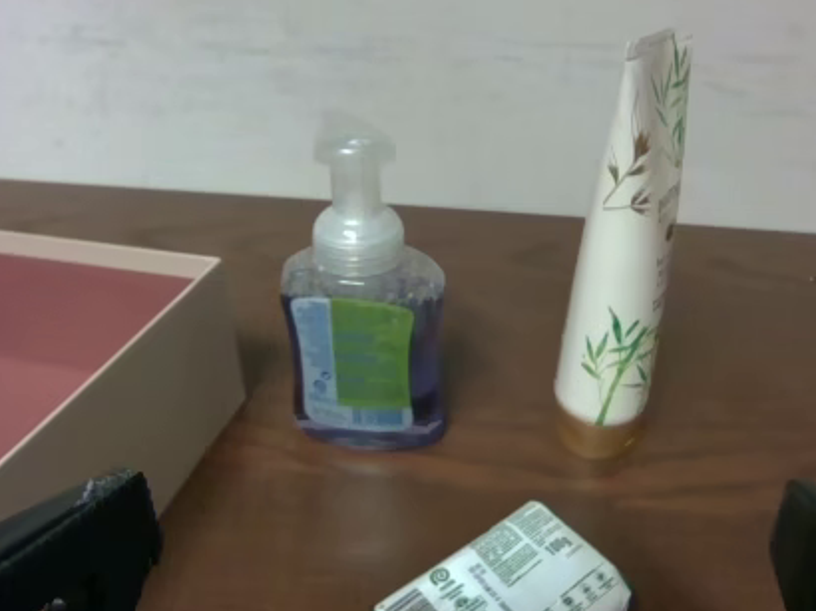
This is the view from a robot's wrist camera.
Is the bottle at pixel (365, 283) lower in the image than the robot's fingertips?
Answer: No
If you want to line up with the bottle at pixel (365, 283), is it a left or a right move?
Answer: Left
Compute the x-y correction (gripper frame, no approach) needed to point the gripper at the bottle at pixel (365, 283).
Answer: 0.041 m left / 0.047 m down
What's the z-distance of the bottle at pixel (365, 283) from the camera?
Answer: 0.292 m
